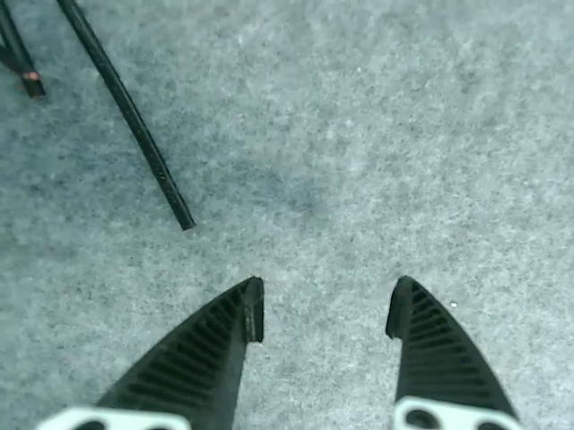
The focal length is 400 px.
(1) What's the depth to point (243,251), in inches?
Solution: About 6.3 inches
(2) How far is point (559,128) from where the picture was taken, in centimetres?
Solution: About 15.3 centimetres
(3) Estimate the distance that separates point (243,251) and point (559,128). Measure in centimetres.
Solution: About 12.9 centimetres
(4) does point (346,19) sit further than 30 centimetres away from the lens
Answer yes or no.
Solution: No
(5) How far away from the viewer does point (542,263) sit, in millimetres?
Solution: About 163 millimetres
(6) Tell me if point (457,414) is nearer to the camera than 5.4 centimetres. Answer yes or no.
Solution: No
